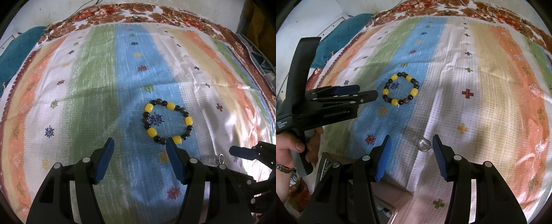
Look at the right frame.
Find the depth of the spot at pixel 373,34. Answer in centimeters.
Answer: Roughly 41.0 cm from the viewpoint.
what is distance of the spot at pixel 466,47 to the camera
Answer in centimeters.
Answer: 20.6 cm, roughly.
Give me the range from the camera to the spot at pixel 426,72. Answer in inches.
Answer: 7.9 in, roughly.
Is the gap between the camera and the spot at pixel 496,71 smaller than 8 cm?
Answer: no
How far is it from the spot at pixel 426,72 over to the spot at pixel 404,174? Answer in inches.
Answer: roughly 7.4 in
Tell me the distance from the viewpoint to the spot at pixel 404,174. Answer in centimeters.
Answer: Maybe 13.8 cm.
